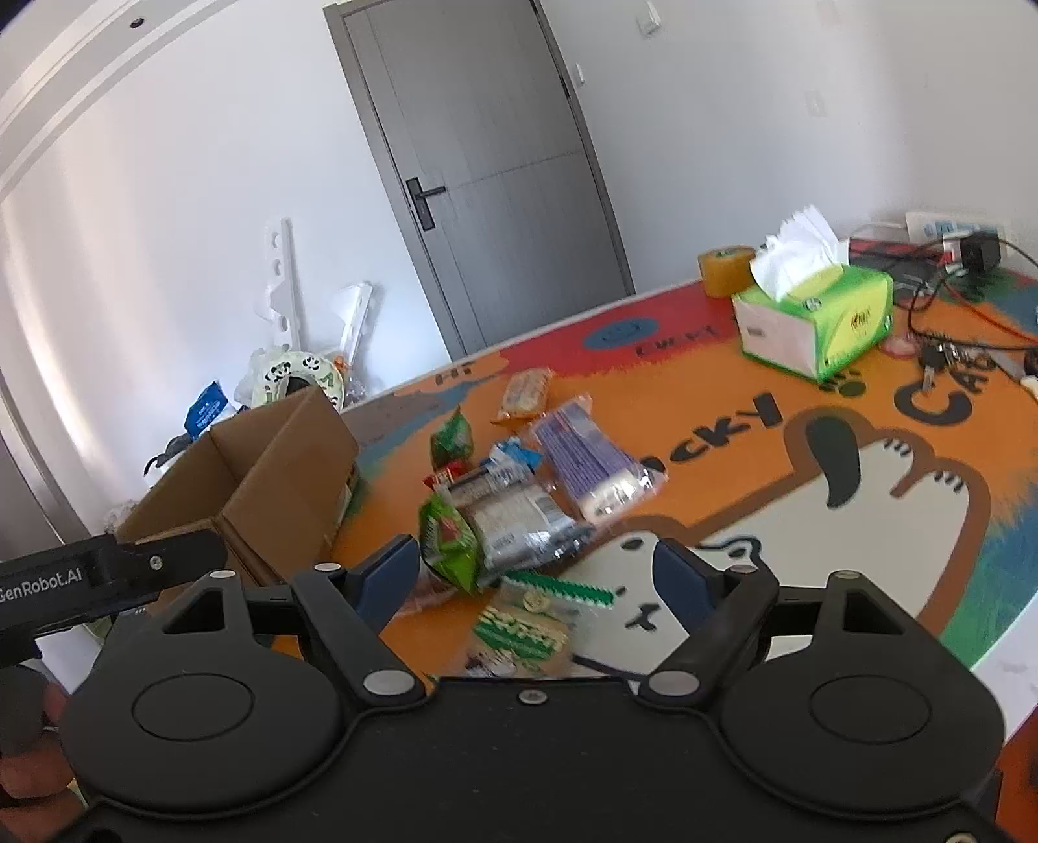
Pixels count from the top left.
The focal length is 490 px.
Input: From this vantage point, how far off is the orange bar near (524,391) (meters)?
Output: around 0.441m
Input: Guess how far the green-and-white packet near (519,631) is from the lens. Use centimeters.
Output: around 21.1cm
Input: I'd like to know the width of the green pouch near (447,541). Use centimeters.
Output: around 4.5cm
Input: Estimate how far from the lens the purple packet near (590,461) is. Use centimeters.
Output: around 30.3cm
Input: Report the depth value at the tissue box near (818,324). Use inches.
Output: around 12.2in
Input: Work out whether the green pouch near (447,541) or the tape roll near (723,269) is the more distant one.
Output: the tape roll
